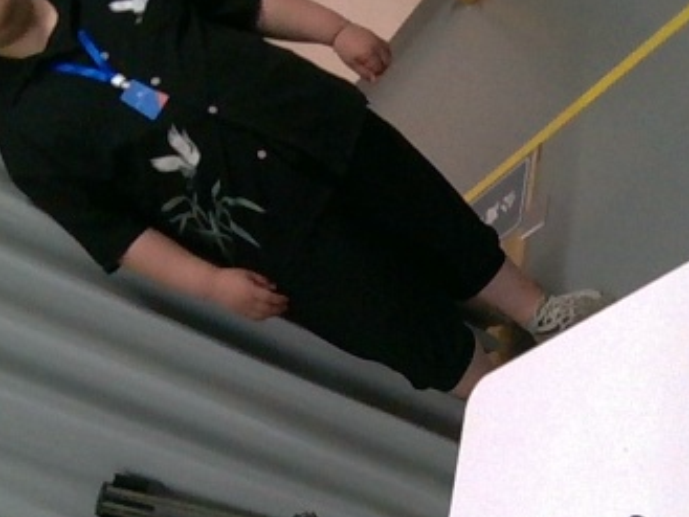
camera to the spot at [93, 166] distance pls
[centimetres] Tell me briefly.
The spot at [93, 166] is at a depth of 146.5 cm.

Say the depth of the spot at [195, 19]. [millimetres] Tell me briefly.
The distance from the camera to the spot at [195, 19] is 1490 mm.

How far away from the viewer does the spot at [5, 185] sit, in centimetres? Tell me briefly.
The estimated depth of the spot at [5, 185] from the camera is 161.9 cm.

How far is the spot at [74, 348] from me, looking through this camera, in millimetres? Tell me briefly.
The spot at [74, 348] appears at a camera distance of 1623 mm.

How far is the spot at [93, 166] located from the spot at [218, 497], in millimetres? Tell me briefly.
From the spot at [93, 166] to the spot at [218, 497] it is 715 mm.

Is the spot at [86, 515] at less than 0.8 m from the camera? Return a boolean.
false

